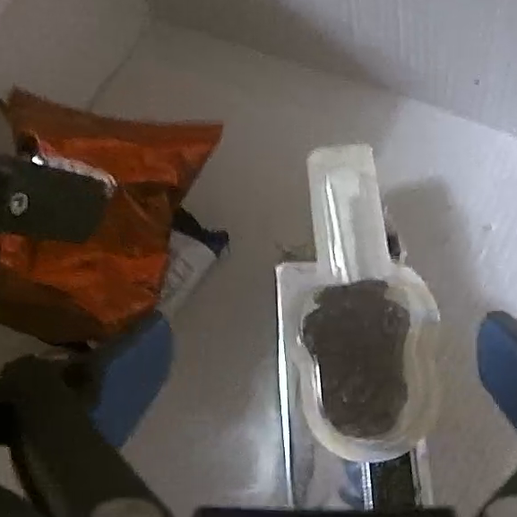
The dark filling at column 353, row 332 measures three centimetres across.
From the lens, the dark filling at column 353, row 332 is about twenty-one centimetres away.
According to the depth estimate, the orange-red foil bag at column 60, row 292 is twenty-one centimetres from the camera.
